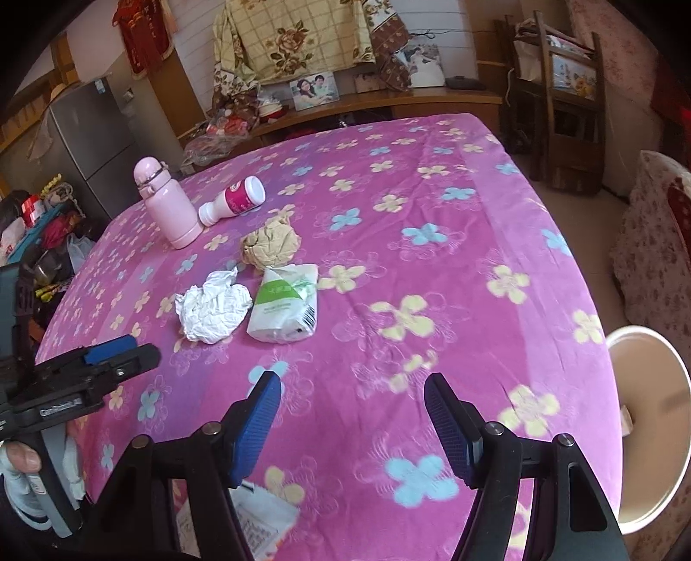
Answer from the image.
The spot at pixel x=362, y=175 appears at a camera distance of 35.7 cm.
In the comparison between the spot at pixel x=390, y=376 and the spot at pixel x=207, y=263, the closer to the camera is the spot at pixel x=390, y=376.
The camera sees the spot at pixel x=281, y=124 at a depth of 111.3 cm.
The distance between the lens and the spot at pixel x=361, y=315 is 20.8 cm.
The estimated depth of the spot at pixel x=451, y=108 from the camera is 92.7 cm.
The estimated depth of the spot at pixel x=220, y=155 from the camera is 118.4 cm.
